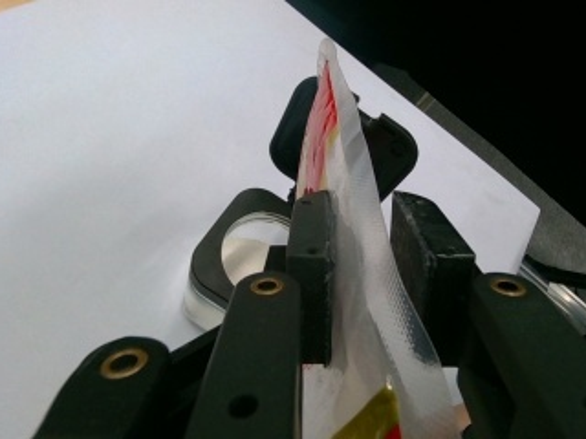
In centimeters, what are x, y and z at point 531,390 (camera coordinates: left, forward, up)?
(-3.2, 5.0, -2.3)

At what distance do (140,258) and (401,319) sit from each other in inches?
9.91

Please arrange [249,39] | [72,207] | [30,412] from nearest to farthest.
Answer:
[30,412] → [72,207] → [249,39]

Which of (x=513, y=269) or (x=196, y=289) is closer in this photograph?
(x=196, y=289)

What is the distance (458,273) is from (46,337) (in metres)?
0.26

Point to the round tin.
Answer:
(240,262)

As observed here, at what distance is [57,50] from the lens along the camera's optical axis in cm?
34.6

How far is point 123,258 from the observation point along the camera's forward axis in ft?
0.94

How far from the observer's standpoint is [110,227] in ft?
0.96

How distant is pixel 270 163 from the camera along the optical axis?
360 millimetres

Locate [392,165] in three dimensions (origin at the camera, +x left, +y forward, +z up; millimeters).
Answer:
(-51, 198, 27)

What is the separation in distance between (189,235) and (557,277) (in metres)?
1.39

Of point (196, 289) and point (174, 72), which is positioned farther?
point (174, 72)

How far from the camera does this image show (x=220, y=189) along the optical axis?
0.33 m

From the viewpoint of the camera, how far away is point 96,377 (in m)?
0.06

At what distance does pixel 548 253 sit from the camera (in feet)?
4.43

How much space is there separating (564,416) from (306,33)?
471 mm

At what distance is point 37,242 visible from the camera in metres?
0.27
